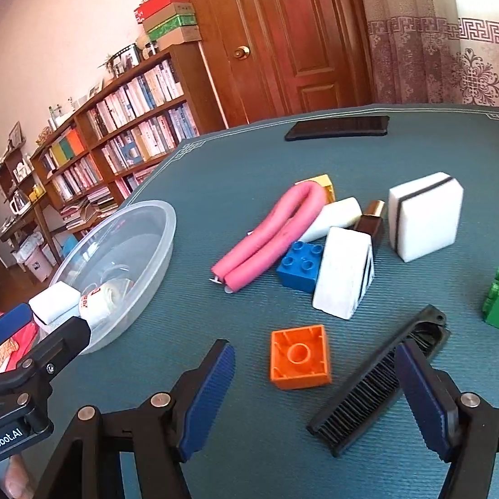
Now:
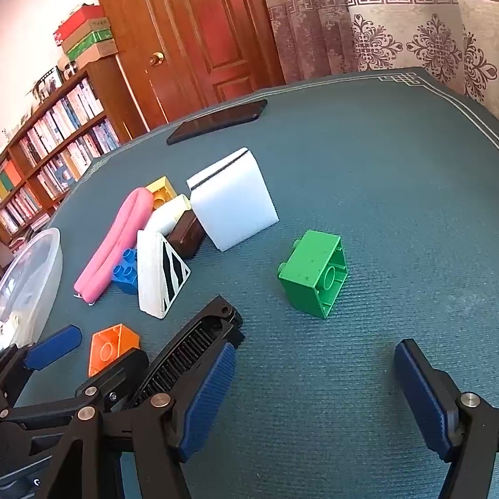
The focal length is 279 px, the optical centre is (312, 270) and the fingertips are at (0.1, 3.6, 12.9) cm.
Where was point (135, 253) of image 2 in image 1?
[316, 249]
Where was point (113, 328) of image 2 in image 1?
[310, 328]
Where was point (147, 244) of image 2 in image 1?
[346, 243]
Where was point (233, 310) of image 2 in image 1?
[445, 319]
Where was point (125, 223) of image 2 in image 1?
[292, 214]
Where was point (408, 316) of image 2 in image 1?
out of view
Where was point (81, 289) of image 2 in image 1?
[224, 275]
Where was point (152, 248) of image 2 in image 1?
[357, 249]
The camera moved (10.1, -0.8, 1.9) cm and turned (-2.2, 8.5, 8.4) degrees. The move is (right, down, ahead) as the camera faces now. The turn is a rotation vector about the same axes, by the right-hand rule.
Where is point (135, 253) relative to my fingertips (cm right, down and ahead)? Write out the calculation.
Same point in image 1: (316, 249)
Lens distortion: too large to triangulate
Estimated depth ≈ 18.1 cm
Right of the camera ≈ -13.5 cm
Down from the camera ≈ -1.3 cm
Offset = (right, down, depth) − fingertips = (-13.5, -1.3, 18.1) − (0.1, 3.6, 12.9) = (-13.6, -4.9, 5.2) cm
Between the fingers? no
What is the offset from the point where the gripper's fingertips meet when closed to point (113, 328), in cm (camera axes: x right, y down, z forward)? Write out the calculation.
Same point in image 1: (310, 328)
Lens distortion: too large to triangulate
Estimated depth ≈ 13.8 cm
Right of the camera ≈ -12.3 cm
Down from the camera ≈ 3.6 cm
Offset = (right, down, depth) − fingertips = (-12.3, 3.6, 13.8) − (0.1, 3.6, 12.9) = (-12.4, 0.0, 0.9) cm
Between the fingers? no
